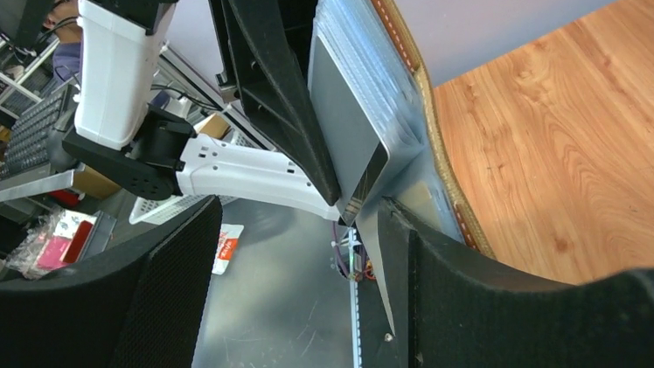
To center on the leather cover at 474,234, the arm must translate right.
